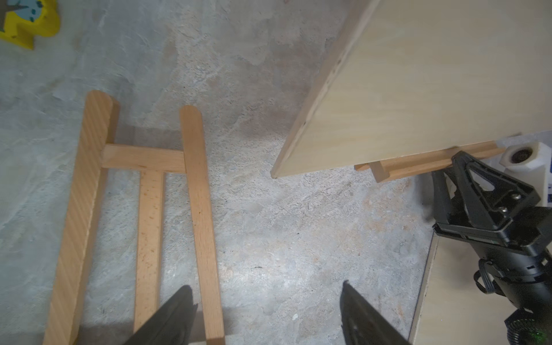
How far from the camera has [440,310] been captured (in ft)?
1.05

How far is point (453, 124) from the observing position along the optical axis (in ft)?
0.57

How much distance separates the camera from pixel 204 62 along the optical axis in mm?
195

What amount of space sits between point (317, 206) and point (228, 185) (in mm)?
114

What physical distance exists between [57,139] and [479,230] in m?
0.46

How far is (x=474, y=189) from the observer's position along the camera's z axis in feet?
0.78

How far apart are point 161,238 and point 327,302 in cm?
22.0

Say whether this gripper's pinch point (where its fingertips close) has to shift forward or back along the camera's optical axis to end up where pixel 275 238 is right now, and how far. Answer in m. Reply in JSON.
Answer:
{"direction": "forward", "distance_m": 0.136}

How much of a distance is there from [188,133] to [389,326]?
0.573 feet

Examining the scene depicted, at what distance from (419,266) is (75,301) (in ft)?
1.38

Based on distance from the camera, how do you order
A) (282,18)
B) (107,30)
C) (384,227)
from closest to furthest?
(107,30)
(282,18)
(384,227)

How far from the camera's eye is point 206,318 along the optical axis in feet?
0.63

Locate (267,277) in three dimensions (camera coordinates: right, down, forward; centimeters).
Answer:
(0.0, 10.9, 23.2)

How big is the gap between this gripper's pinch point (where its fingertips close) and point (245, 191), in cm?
13.0

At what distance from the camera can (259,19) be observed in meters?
0.21

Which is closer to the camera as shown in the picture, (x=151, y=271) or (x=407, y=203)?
(x=151, y=271)

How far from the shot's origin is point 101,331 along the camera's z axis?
18.8 centimetres

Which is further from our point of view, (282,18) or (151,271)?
(282,18)

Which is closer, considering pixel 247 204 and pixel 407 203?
pixel 247 204

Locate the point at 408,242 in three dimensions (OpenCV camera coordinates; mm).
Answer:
(214, 87, 292)

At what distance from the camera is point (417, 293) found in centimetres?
30.4

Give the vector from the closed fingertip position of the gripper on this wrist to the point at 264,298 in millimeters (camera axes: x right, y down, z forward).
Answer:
(-4, 82, 137)

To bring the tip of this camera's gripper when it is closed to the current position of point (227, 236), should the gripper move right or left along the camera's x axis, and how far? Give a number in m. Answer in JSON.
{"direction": "left", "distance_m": 0.045}

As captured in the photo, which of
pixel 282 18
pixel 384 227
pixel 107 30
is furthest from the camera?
pixel 384 227

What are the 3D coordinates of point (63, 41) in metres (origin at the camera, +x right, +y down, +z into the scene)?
(-0.173, -0.111, 0.164)

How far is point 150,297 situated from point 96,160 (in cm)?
12.6

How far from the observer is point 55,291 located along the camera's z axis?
0.15 m
